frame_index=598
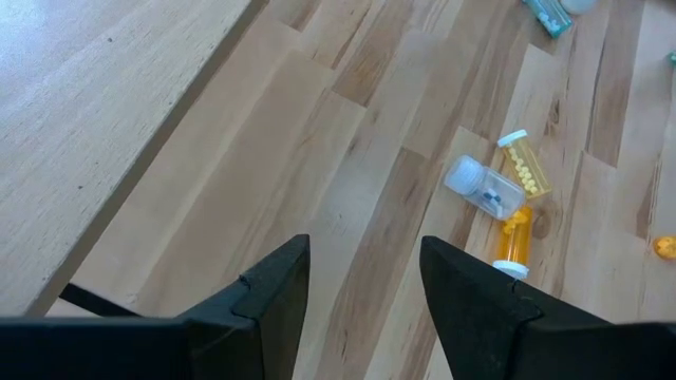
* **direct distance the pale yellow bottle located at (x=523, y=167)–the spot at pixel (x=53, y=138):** 34.9 centimeters
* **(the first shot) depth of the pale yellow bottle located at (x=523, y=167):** 32.8 centimeters
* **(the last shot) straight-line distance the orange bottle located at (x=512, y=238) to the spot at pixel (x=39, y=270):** 31.5 centimeters
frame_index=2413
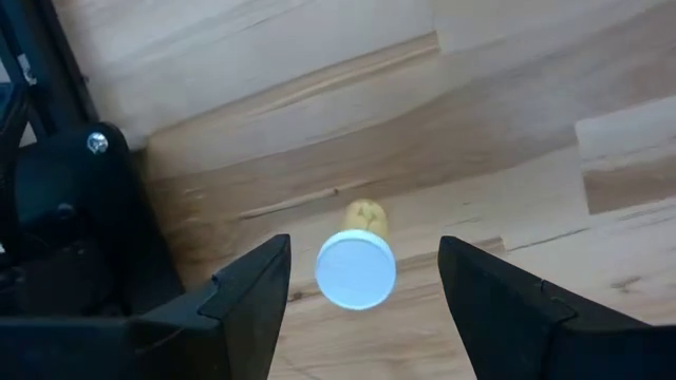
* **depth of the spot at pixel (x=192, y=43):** 17.8 centimeters
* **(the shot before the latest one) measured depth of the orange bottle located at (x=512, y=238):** 30.1 centimeters
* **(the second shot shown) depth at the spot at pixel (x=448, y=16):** 15.6 centimeters
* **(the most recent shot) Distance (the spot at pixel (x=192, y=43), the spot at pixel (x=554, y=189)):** 19.7 centimeters
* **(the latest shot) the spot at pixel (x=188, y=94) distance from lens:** 18.4 centimeters
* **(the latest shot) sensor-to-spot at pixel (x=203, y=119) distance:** 18.5 centimeters
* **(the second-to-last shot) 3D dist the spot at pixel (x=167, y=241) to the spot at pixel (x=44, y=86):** 15.6 centimeters
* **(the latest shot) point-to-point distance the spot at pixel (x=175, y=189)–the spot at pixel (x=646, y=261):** 24.9 centimeters
